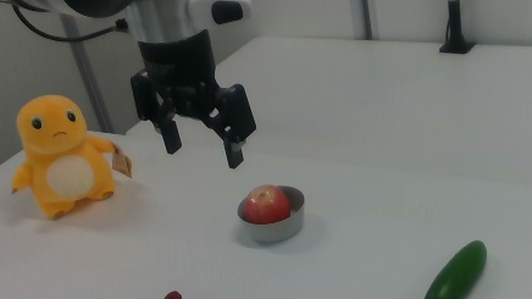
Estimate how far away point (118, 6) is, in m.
0.676
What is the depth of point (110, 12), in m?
0.676
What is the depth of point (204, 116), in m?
0.827
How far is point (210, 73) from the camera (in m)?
0.810
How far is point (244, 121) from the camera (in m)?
0.838
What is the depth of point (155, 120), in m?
0.878
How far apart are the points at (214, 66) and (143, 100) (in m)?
0.107
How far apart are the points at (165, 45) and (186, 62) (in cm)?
3.1
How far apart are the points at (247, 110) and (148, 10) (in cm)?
15.3
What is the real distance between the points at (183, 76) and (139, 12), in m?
0.081
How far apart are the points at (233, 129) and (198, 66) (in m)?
0.080
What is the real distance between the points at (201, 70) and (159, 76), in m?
0.045
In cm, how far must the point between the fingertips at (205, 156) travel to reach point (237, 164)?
5.4
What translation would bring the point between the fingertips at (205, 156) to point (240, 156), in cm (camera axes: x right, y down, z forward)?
4.7, 0.2, -2.9
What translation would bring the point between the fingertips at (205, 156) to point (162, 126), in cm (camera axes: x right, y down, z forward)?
-4.8, -3.5, -1.4
